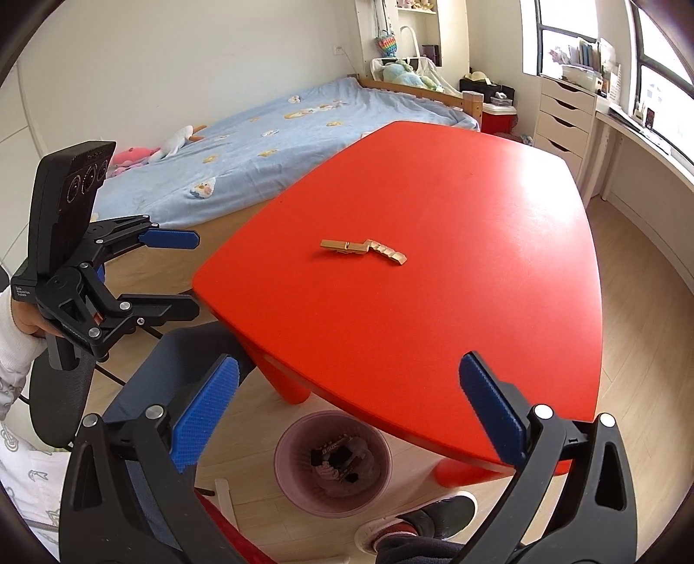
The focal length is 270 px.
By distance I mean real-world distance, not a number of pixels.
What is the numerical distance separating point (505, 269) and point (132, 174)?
1687 mm

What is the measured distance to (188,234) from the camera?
0.706ft

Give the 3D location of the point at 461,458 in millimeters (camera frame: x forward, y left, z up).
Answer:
(178, -99, -153)

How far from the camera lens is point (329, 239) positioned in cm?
35.6

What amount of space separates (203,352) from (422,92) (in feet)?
4.383

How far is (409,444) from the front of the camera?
0.561 m

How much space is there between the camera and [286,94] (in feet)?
4.780

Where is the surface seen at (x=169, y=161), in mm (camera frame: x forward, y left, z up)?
(1099, 955, 647)

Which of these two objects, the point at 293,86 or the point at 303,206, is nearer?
the point at 303,206

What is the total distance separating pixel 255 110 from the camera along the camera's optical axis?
1346 mm

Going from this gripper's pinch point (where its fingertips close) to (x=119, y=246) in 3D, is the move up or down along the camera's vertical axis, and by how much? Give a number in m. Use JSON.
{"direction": "up", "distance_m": 0.066}

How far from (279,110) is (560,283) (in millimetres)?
1620

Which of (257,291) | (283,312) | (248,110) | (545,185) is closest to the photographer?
(283,312)

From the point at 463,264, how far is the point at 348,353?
171mm

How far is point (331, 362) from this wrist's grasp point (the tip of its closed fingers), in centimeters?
11.6

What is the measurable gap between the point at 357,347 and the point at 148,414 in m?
0.200

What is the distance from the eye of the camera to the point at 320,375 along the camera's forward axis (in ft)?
0.758

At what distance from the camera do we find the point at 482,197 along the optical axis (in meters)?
0.384

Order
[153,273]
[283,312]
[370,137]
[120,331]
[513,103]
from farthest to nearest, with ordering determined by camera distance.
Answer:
1. [513,103]
2. [153,273]
3. [370,137]
4. [283,312]
5. [120,331]

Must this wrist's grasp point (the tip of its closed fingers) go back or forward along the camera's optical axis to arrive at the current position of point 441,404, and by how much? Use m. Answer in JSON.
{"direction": "forward", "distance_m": 0.068}

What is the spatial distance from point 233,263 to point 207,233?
1.502 feet

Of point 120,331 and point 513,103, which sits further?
point 513,103

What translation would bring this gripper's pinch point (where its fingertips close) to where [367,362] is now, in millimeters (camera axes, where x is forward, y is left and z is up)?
(105, -18, -37)

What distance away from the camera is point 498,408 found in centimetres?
7.3

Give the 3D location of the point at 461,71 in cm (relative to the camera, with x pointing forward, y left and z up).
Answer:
(153.8, -94.1, 172.8)

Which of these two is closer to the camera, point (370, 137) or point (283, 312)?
point (283, 312)

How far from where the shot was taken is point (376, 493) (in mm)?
343
